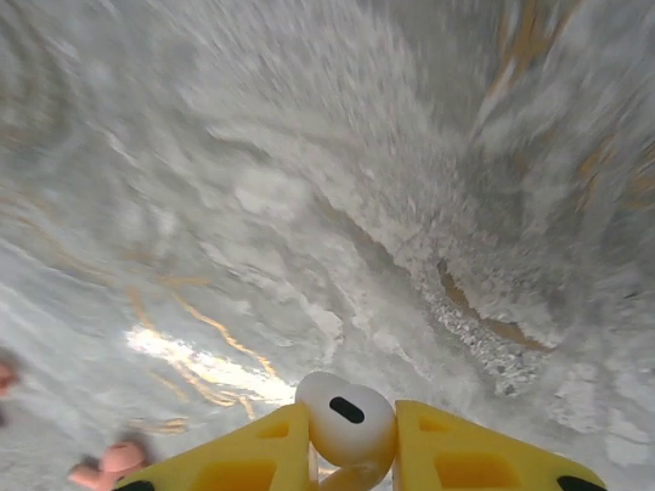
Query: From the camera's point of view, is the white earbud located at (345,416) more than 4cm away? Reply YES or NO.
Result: YES.
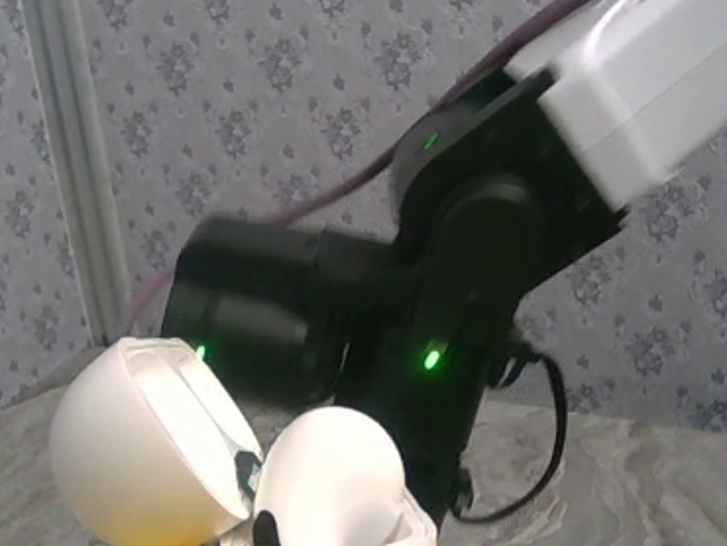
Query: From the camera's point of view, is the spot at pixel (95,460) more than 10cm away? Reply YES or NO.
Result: NO.
